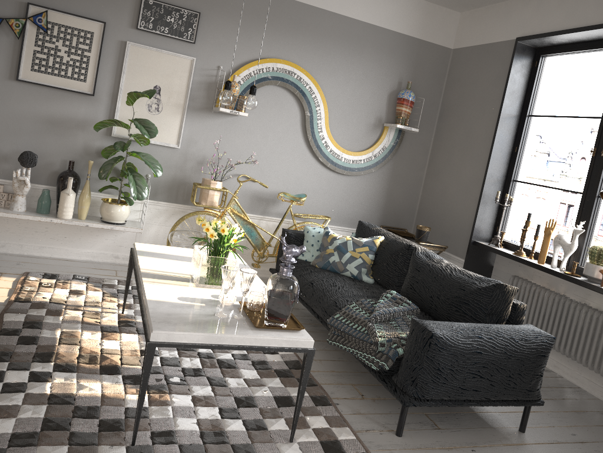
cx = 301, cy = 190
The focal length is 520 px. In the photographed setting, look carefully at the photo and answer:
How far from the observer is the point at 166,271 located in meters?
2.90

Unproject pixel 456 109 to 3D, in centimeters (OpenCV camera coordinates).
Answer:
(156, -82, 525)

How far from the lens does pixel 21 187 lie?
4.06 metres

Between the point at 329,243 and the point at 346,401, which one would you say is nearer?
the point at 346,401

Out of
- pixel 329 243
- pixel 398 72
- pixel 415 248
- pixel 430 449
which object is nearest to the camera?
pixel 430 449

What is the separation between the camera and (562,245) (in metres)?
3.92

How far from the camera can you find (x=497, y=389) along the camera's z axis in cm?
271

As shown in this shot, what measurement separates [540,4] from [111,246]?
4.23 metres

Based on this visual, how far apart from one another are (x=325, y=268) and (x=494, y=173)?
5.97 ft

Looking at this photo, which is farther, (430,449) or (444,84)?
(444,84)

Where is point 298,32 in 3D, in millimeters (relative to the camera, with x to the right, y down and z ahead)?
(-30, -1477, 4858)

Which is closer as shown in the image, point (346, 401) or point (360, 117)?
point (346, 401)

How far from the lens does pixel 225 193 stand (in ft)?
15.9

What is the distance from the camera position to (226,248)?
2792 millimetres

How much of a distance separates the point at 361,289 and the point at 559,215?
42418 millimetres

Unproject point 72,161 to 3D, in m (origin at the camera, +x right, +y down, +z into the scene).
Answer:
(-1.86, -0.24, 4.24)

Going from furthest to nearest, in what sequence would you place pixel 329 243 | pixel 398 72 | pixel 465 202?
1. pixel 398 72
2. pixel 465 202
3. pixel 329 243

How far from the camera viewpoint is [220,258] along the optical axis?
2.73 metres

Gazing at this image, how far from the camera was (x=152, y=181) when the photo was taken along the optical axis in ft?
15.1

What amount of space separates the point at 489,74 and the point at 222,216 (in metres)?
2.80

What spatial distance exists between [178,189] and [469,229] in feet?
8.82

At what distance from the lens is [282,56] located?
4843mm

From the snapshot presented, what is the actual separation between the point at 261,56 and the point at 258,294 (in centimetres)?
281
